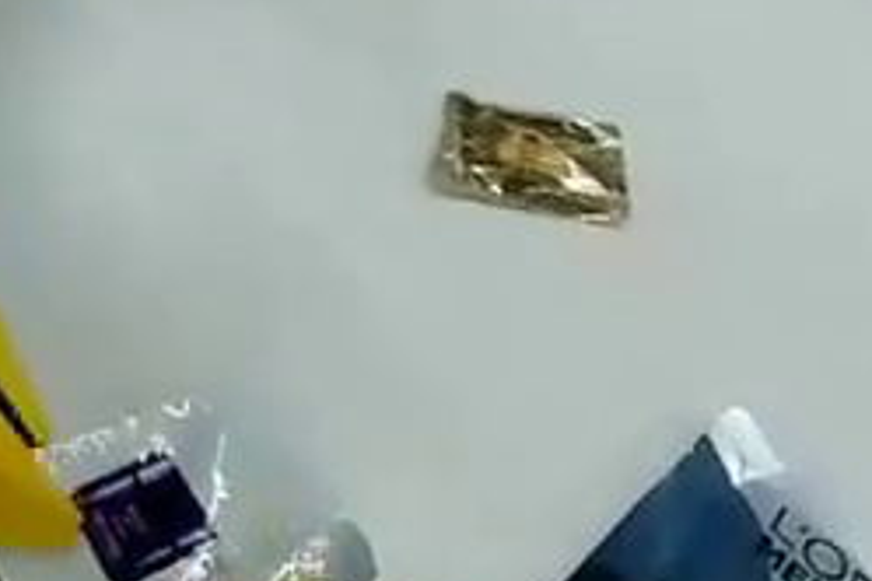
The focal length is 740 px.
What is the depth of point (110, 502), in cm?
13.7
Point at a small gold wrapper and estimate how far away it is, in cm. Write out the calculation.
Location: (548, 162)
Edges: (444, 142), (626, 178)
Apparent size = sqrt((626 - 444)**2 + (178 - 142)**2) = 186 px
Physical size ~ 6.3 cm
Depth = focal length * physical size / apparent size = 740 * 6.3 / 186 = 25.1 cm
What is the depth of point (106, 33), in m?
0.30
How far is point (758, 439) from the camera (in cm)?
15.6
